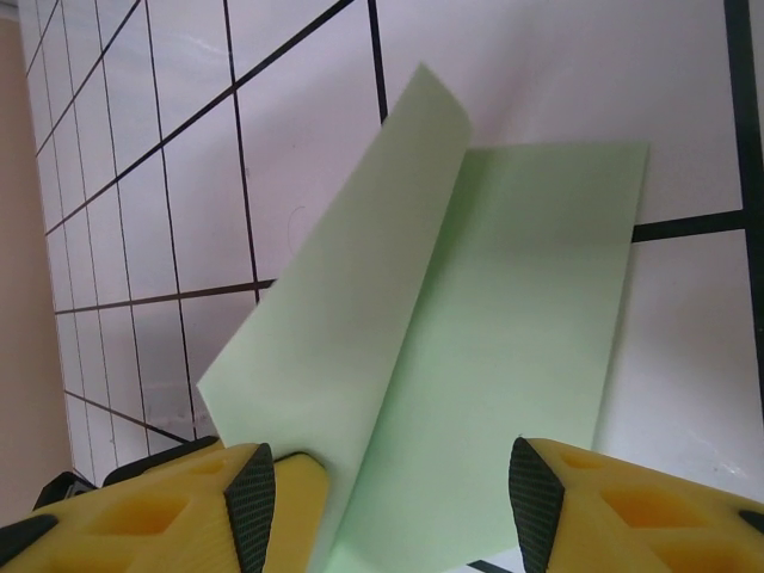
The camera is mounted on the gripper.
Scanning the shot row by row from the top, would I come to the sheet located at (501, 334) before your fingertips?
yes
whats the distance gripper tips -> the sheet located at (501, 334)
62 mm
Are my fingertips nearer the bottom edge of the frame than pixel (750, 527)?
no
